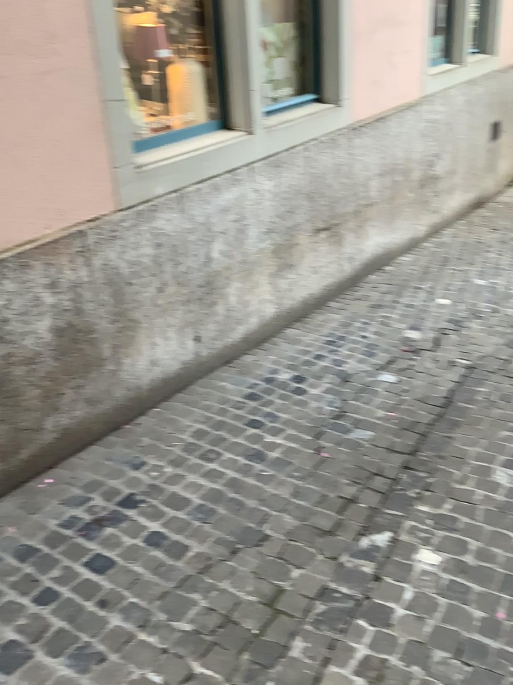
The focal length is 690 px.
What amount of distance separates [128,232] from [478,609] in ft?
6.41

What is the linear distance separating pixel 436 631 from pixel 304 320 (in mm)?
2488

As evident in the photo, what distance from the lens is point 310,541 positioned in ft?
8.16

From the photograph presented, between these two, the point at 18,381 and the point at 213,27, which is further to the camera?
the point at 213,27

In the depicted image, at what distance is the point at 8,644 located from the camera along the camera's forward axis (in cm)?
204

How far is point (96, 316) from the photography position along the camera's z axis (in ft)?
9.44

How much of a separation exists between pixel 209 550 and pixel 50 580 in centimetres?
52

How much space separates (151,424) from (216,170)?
1262 mm

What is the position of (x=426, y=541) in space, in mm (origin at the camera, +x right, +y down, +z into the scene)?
(603, 699, 2469)

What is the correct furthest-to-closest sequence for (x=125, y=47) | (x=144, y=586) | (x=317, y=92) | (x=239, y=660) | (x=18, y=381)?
(x=317, y=92) > (x=125, y=47) > (x=18, y=381) > (x=144, y=586) > (x=239, y=660)

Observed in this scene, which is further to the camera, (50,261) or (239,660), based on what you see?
(50,261)

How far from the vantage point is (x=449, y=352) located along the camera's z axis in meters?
4.06

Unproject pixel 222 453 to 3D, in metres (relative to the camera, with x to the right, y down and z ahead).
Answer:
(-0.15, 0.48, 3.02)

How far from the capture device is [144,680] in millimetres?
1938

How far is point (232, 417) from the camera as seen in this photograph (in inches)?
131

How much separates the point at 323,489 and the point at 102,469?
90 cm

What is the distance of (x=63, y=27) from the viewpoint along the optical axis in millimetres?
2472

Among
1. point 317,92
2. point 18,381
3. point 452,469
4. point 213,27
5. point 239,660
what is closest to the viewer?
point 239,660

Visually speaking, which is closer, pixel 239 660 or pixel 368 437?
pixel 239 660

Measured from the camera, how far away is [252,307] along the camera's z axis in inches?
151

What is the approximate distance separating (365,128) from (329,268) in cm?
100

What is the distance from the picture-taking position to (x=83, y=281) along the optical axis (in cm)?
279

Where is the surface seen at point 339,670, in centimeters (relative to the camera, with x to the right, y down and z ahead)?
(23, 91, 196)
